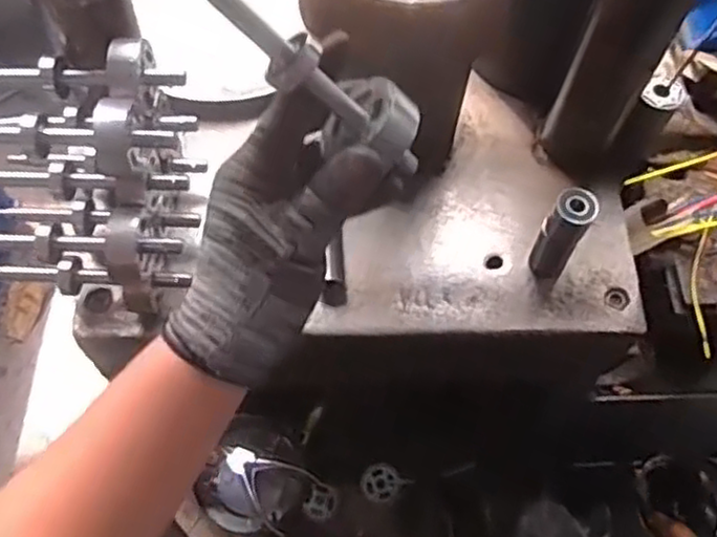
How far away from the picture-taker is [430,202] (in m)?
0.642

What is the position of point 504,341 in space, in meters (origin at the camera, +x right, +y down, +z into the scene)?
(0.190, 0.095, 0.949)

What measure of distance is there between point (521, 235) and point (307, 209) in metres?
0.309

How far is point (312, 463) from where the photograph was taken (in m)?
0.953

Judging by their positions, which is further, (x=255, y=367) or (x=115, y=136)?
(x=115, y=136)

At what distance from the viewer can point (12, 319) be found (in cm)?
102.8

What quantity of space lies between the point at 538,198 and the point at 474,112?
10.7cm

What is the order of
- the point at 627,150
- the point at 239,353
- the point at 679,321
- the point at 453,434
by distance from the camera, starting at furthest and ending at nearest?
1. the point at 453,434
2. the point at 679,321
3. the point at 627,150
4. the point at 239,353

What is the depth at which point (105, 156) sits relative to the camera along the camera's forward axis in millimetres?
487

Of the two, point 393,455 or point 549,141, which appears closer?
point 549,141

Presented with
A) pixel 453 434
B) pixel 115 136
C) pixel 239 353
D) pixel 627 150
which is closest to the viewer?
pixel 239 353

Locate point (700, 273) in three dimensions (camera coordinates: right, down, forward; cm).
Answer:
(33.1, 0.5, 70.7)

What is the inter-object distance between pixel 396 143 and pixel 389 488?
671 millimetres

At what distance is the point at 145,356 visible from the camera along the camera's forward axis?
382mm

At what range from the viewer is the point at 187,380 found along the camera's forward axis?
14.82 inches

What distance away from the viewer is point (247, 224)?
0.358 m

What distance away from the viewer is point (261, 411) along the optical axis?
3.113ft

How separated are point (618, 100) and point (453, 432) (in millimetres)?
514

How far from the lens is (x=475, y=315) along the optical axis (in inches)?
23.30

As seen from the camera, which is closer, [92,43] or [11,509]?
[11,509]

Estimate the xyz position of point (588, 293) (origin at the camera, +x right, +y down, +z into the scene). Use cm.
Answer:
(19.0, 2.0, 60.4)

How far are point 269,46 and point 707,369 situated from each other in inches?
23.21

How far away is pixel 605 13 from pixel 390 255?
0.248 metres
